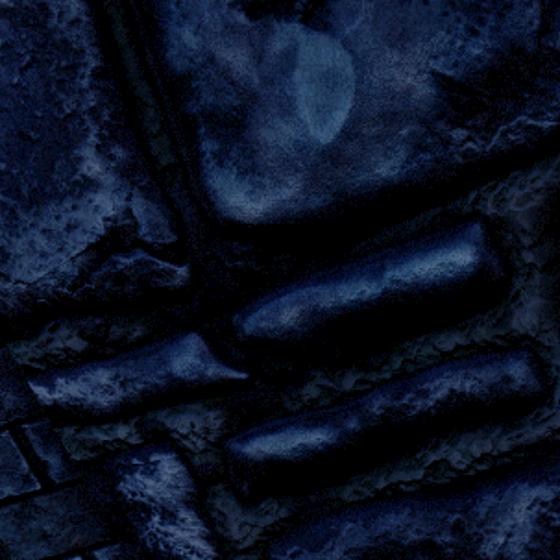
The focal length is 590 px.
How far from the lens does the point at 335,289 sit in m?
0.98

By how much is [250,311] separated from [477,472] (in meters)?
0.50

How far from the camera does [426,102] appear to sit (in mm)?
850

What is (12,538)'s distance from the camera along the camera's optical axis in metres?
1.34

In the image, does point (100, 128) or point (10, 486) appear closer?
point (100, 128)

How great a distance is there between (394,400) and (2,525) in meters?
0.83

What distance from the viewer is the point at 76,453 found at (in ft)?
4.01

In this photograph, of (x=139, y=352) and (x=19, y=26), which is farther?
(x=139, y=352)

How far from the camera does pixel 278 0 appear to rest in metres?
0.85

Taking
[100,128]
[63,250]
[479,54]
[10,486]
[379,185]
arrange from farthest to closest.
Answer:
[10,486] → [63,250] → [100,128] → [379,185] → [479,54]

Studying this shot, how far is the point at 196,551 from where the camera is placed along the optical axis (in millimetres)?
1224

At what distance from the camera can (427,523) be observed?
3.63 ft

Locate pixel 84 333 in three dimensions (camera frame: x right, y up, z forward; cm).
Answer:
(-32, -8, 110)

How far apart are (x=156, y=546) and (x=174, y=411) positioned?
12.2 inches

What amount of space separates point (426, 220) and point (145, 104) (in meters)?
0.47

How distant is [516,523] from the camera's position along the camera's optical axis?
1072mm

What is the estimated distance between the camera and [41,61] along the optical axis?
0.95m

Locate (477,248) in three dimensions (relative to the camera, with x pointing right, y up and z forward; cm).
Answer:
(32, 5, 91)

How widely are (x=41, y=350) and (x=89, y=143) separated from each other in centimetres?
39

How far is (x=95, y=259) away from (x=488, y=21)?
0.73 metres

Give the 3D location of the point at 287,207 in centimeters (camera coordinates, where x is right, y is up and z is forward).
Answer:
(2, 12, 95)

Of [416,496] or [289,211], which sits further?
[416,496]

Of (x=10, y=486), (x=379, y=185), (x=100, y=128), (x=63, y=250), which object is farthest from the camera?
(x=10, y=486)
